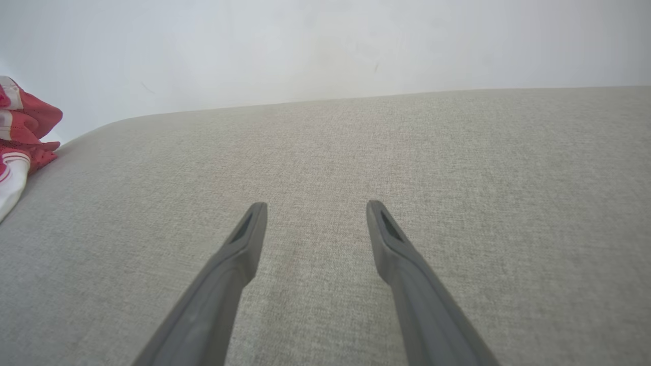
(1) Between the point at <304, 303> and the point at <236, 147>, which is nearer the lens?
Solution: point at <304, 303>
(2) How far would I have to move to get from the point at <304, 303> to the point at <498, 315> in a straight line in mm?
Solution: 84
(3) distance from the point at <362, 310> to the point at <280, 215> in mm?
Solution: 82
(4) What depth does the camera see the point at <498, 315> at in mm?
Solution: 102
(5) Give the depth of the point at <362, 310> relative to the camera. (Unit: mm)
Solution: 113
